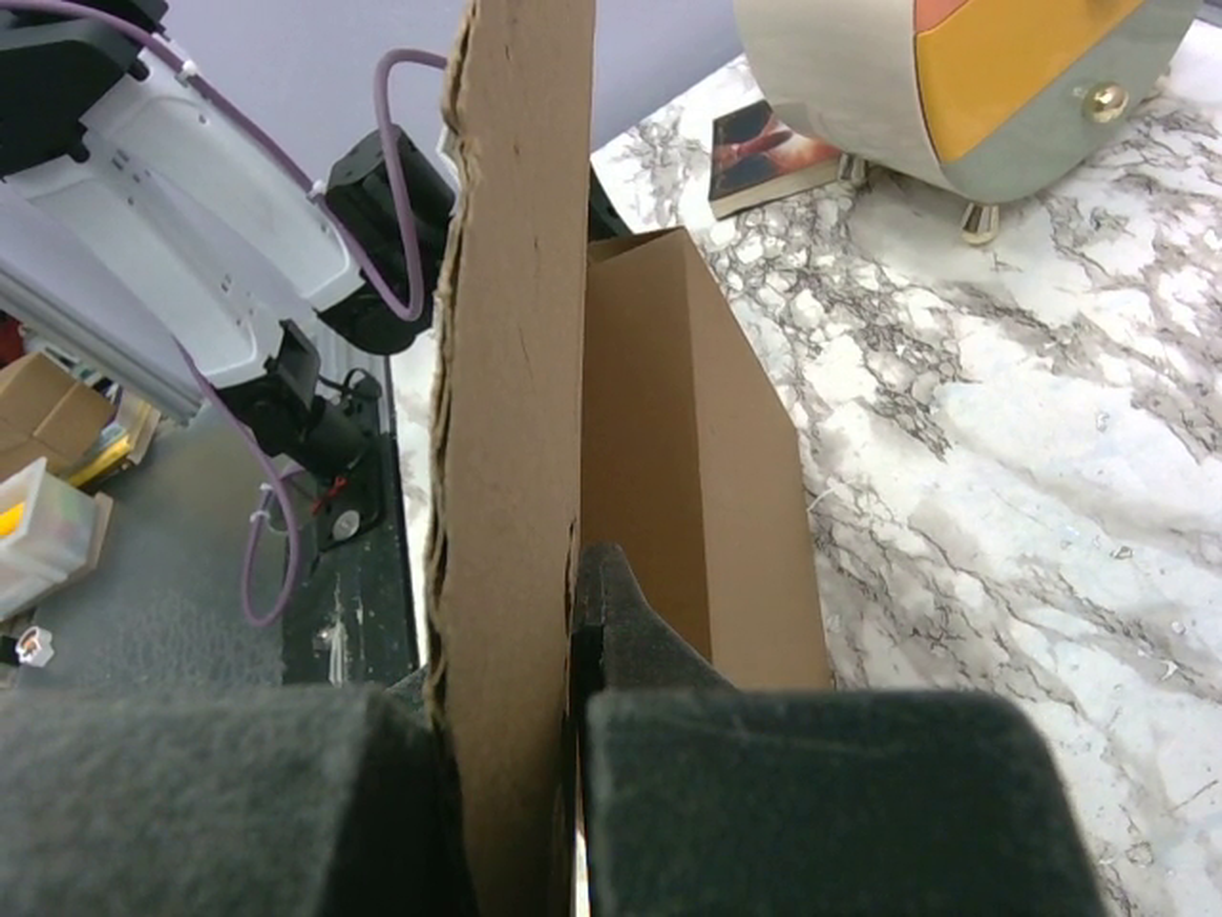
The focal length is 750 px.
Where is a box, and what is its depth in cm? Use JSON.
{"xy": [52, 419], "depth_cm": 85.3}
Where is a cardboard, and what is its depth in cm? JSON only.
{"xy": [690, 447], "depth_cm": 23.4}
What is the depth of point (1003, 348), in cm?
45.8
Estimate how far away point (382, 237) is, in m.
0.510
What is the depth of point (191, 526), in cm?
79.1
